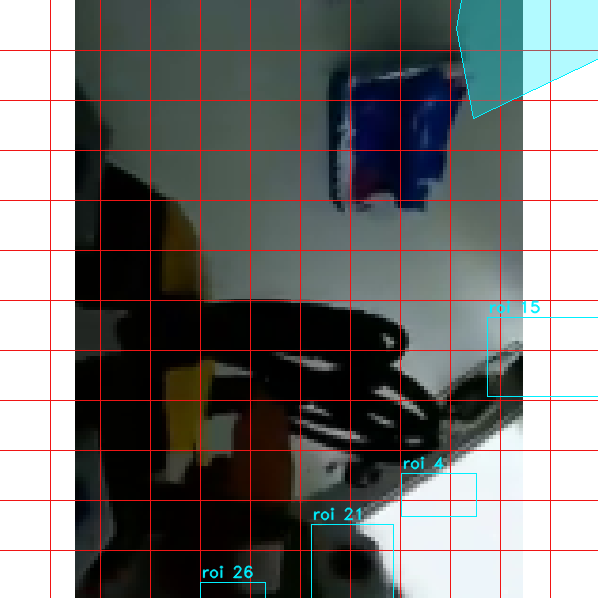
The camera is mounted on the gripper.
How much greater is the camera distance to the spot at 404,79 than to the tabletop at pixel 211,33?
Roughly 4.9 centimetres.
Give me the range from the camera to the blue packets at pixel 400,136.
About 28.2 centimetres from the camera.
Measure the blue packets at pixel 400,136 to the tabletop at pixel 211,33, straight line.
Estimated: 15.1 centimetres.
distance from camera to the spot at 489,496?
Approximately 202.1 centimetres.
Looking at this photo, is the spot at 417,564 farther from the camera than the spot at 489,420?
No
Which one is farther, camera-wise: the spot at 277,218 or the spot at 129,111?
The spot at 277,218, it's more distant.
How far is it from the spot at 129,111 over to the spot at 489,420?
Looks like 242.0 centimetres.
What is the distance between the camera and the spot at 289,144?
It's roughly 27.6 centimetres from the lens.
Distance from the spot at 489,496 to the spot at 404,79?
Approximately 235.5 centimetres.
